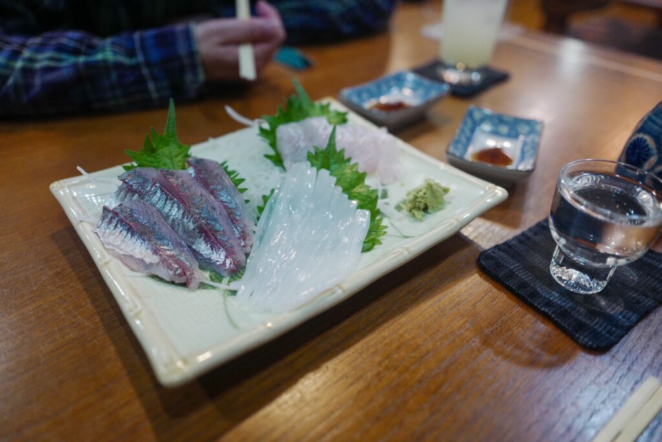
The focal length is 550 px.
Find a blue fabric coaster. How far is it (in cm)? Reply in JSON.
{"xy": [463, 89], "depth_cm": 51.3}
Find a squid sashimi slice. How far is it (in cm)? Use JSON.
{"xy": [302, 242], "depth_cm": 29.1}
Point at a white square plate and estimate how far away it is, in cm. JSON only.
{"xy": [216, 312], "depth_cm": 25.4}
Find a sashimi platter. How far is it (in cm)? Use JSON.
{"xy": [258, 226], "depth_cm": 30.3}
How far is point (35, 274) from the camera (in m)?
0.29
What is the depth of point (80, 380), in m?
0.24
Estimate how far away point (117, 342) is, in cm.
25.8
